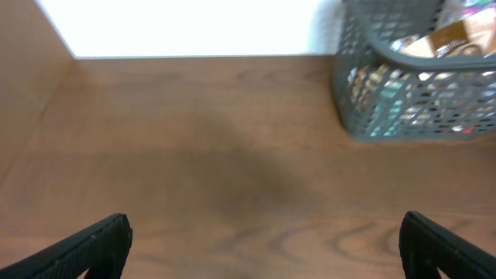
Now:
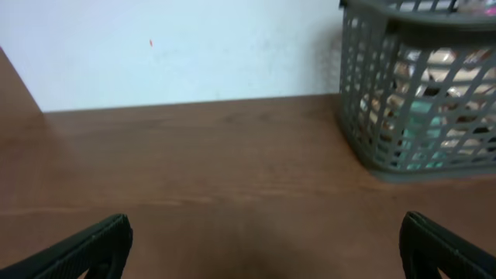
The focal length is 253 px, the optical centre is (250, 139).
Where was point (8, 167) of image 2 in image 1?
[67, 112]
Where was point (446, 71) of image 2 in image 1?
[406, 74]
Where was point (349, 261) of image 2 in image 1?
[323, 191]
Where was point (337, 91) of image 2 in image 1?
[334, 53]
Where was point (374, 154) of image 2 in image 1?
[352, 120]
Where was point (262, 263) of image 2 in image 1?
[267, 190]
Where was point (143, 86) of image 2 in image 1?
[164, 40]
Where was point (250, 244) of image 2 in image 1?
[259, 178]
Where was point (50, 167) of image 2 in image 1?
[100, 114]
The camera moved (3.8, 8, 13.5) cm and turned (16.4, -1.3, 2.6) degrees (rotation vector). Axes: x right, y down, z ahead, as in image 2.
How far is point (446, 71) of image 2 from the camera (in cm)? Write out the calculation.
In image 1: (406, 74)
Lens distortion: small
Corrected for the turn = (406, 74) rotated by (-16.4, 1.3, -2.6) degrees = (407, 140)
Disparity in y = 140 − 71 = 69 px
Pixels from centre = 140 − 139 = 1 px
Depth = (focal length × move down − pixels from centre × move ahead) ÷ disparity = (253 × 8 − 1 × 13.5) ÷ 69 = (2024 − 13.5) ÷ 69 = 2010.5 ÷ 69 = 29.1 cm
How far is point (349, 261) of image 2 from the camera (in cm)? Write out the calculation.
In image 1: (323, 191)
Lens distortion: small
Corrected for the turn = (323, 191) rotated by (-16.4, 1.3, -2.6) degrees = (342, 270)
Disparity in y = 270 − 261 = 9 px, too small to triangulate
Depth by eye ≈ 33.3 cm
